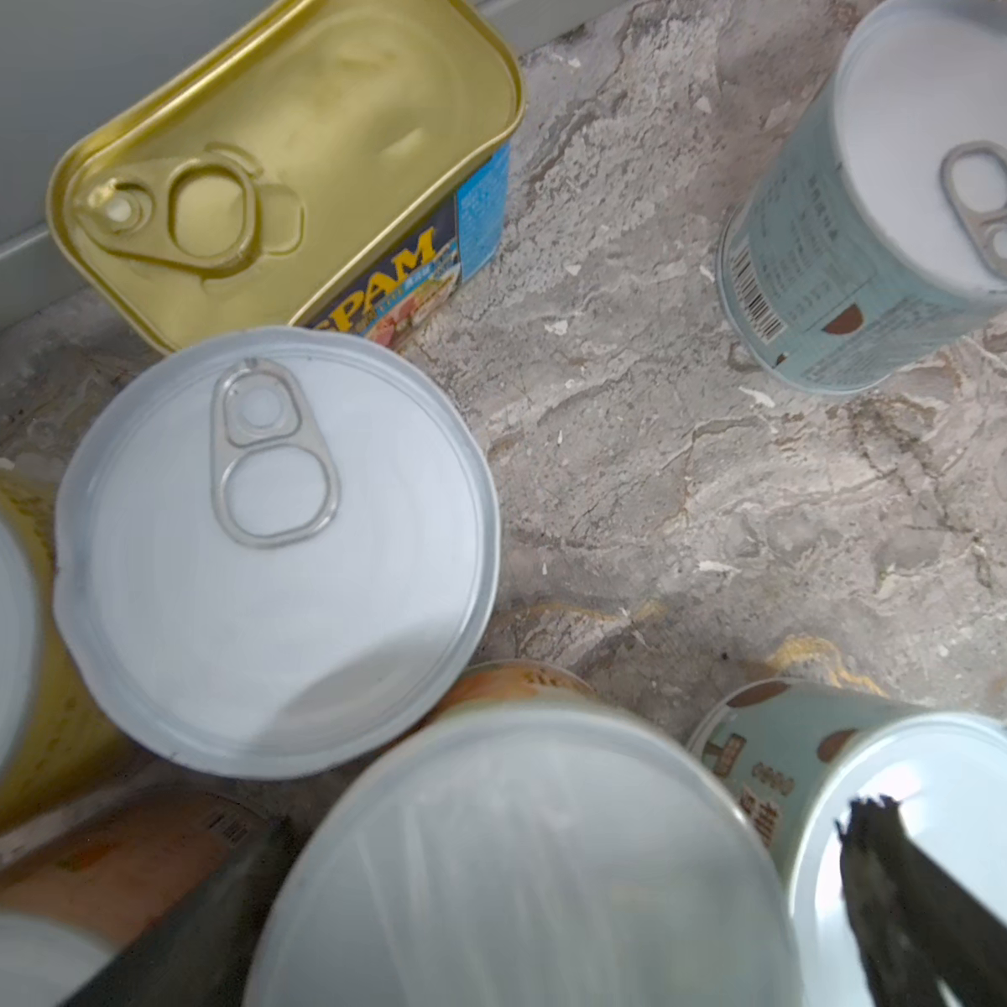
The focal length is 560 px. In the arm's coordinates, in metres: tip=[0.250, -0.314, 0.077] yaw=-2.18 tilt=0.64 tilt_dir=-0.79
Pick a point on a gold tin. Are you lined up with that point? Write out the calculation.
Gold tin: pixel (268, 197)
Spot straight below the gripper: (563, 845)
Offset right in the picture: about -0.061 m
Offset up in the picture: about 0.119 m
Picture right, in the arm's axes = (cos(yaw), sin(yaw)) = (cos(-2.18), sin(-2.18)) = (-0.572, -0.820)
Picture up, in the arm's axes = (-sin(yaw), cos(yaw)) = (0.820, -0.572)
Move = offset right * picture right + offset up * picture up = -0.061 * (-0.572, -0.820) + 0.119 * (0.820, -0.572) = (0.132, -0.018) m
Goal = tip + move = (0.250, -0.314) + (0.132, -0.018) = (0.382, -0.332) m
Length of the move = sqrt(0.132^2 + (-0.018)^2) = 0.133 m
Lined up (within 0.02 m)? 0.133 >= 0.02, so no
